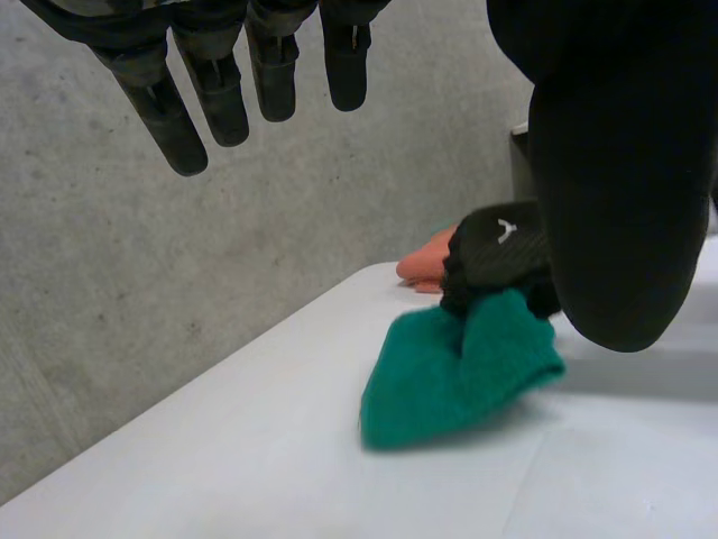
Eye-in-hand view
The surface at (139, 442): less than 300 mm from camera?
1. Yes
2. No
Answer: 2
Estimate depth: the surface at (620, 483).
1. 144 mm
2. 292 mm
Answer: 2
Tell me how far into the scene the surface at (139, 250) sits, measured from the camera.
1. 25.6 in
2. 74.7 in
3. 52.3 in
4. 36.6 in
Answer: 1
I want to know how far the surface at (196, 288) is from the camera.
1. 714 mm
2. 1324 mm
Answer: 1
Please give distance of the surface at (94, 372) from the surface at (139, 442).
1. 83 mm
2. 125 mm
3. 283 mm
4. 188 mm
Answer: 2
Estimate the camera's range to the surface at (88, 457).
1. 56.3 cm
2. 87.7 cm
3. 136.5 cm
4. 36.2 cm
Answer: 1
